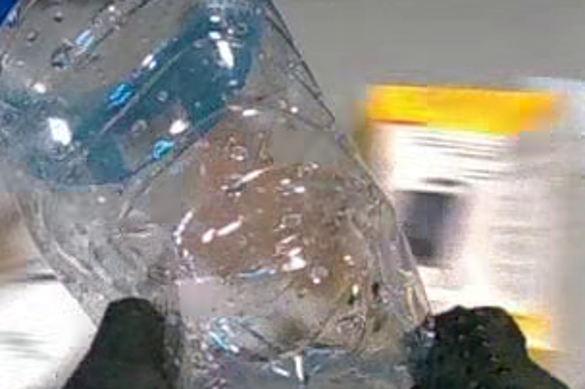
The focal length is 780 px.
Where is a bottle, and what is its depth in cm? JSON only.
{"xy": [147, 97], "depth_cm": 11.1}
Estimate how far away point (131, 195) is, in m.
0.110
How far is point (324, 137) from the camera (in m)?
0.117
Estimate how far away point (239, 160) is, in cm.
10.8
